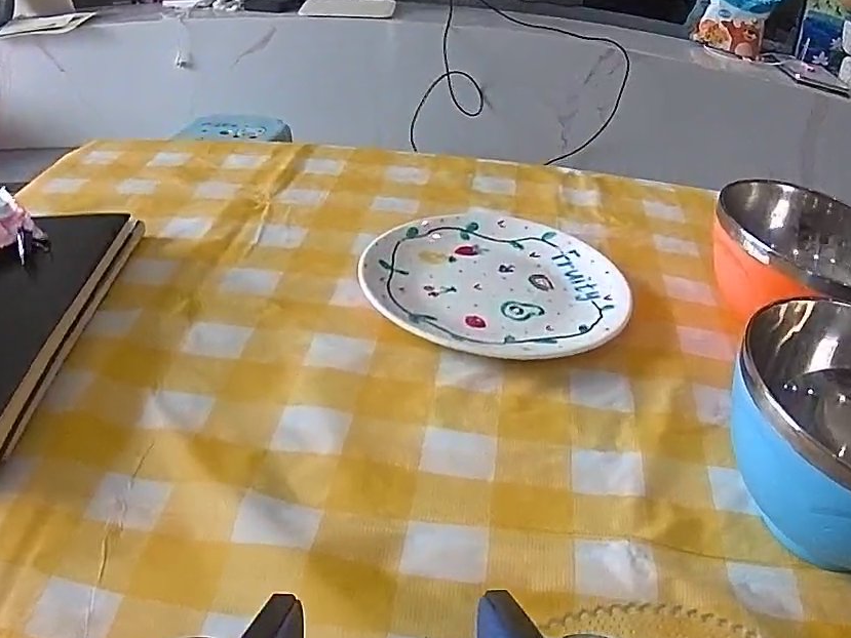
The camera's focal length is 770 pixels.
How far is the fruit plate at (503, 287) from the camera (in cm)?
39.8
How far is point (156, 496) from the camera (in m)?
0.283
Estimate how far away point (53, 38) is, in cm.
140.4
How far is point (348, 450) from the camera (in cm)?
30.8
